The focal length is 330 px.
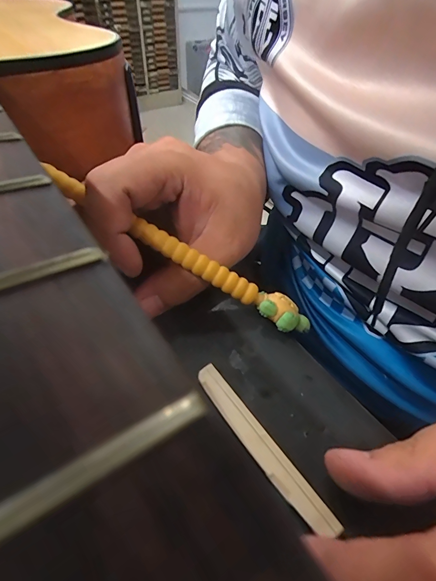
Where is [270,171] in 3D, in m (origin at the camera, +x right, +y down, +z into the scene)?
(0.036, -0.082, 0.226)

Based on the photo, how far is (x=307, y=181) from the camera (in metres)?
0.199

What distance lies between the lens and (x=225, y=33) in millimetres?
301

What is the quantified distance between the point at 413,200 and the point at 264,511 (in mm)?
156

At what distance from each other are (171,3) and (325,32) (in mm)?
2785

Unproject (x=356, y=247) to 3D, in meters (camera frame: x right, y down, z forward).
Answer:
(0.085, -0.026, 0.202)

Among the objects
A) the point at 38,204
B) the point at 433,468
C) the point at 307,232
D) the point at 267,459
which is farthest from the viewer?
the point at 307,232

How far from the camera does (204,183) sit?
0.164 meters

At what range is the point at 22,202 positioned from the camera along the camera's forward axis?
0.569ft

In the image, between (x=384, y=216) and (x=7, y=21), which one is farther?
(x=7, y=21)

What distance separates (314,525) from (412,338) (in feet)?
0.488

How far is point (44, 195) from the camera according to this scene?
0.176 m

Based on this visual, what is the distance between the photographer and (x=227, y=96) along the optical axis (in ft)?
0.947

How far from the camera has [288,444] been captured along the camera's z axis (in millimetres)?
129

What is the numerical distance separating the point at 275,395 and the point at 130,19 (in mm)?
2754

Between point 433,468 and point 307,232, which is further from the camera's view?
point 307,232

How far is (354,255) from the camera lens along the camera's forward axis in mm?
203

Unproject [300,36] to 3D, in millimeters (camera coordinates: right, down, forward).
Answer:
(43, -134, 174)

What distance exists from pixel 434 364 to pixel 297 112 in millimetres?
179

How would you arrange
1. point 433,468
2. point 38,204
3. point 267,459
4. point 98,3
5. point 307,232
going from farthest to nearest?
point 98,3, point 307,232, point 38,204, point 267,459, point 433,468

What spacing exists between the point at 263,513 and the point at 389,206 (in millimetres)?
154

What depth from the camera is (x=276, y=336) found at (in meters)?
0.163

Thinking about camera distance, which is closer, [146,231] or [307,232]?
[146,231]
